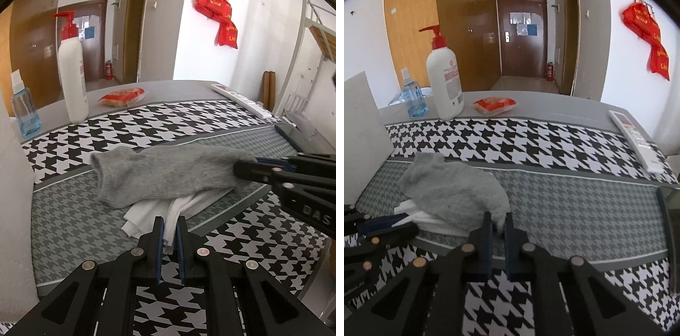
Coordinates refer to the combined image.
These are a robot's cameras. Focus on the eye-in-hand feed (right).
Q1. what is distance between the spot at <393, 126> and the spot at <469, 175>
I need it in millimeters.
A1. roughly 297 millimeters

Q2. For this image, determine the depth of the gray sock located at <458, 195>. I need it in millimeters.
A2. roughly 148 millimeters

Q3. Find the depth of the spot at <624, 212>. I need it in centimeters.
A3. roughly 14.9 centimeters

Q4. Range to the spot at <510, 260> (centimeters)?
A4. roughly 7.1 centimeters

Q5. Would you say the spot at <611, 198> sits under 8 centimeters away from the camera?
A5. no

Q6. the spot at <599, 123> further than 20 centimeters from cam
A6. yes

